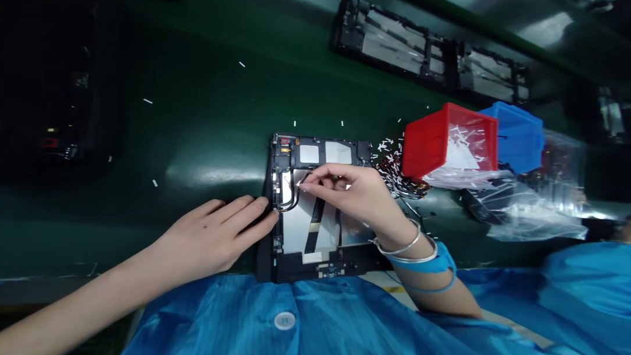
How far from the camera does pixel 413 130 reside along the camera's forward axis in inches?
12.74

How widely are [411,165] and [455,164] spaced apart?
0.183 feet

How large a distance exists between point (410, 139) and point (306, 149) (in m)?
0.19

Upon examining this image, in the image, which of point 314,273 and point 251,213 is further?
point 314,273

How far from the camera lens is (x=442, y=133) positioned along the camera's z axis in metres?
0.28

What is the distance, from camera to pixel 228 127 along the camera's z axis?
0.22 meters

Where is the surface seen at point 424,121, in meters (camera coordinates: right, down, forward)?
(0.161, -0.113, 0.303)

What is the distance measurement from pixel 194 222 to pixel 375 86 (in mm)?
377

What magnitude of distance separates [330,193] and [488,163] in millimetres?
268

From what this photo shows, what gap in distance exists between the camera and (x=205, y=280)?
0.680ft

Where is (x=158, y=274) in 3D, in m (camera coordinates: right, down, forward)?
(-0.128, 0.106, 0.130)

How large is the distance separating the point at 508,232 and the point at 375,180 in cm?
33.9

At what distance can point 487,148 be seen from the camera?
0.32 metres

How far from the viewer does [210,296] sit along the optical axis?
0.18 metres

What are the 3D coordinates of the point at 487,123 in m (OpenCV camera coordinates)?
(0.256, -0.110, 0.323)

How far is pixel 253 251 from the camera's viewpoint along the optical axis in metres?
0.21

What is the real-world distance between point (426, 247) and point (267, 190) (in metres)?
0.19

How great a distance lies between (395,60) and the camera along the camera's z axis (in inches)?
13.45

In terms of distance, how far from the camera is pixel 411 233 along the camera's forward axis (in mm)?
199
